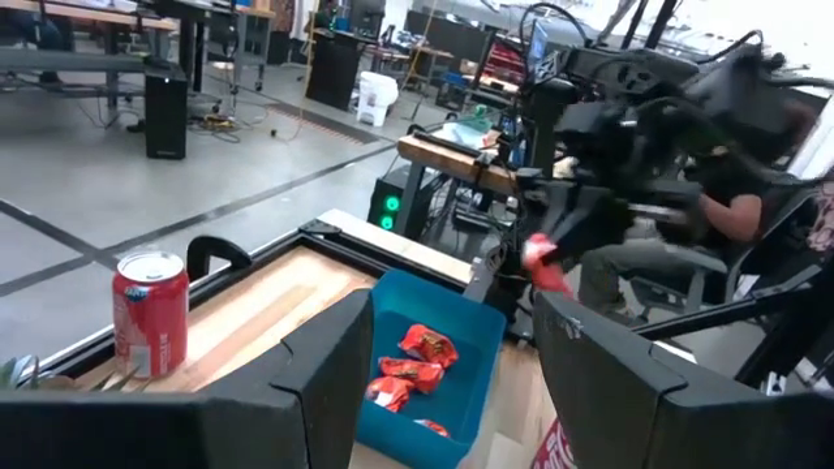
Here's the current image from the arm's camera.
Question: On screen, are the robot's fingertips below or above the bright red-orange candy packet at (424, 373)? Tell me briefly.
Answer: The robot's fingertips appear above the bright red-orange candy packet at (424, 373) in the shot.

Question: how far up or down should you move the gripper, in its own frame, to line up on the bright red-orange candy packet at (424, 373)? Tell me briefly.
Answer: 27.5 cm down in the wrist view.

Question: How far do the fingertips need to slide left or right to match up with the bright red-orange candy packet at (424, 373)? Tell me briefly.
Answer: 0.6 cm left or so.

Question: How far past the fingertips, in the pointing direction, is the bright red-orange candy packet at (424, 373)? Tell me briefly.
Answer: About 33.2 cm, forward only.

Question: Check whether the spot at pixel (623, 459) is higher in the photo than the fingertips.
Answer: No.

